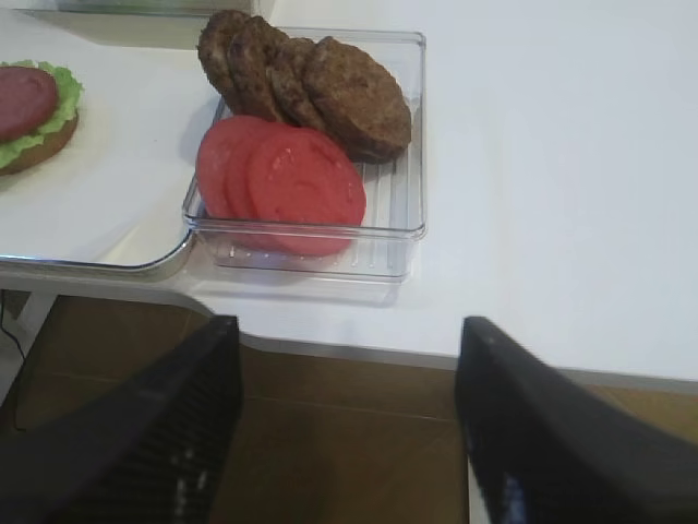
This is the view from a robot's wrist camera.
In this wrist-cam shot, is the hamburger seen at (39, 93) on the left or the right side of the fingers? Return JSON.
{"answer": "left"}

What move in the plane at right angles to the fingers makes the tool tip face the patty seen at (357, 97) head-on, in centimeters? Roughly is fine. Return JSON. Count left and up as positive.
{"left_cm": -1, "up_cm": 3}

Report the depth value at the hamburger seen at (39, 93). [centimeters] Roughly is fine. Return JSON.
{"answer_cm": 38}

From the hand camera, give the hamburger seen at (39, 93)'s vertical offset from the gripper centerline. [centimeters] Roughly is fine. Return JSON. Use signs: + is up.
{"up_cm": 3}

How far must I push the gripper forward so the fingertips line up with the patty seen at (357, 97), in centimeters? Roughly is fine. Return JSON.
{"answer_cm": 27}

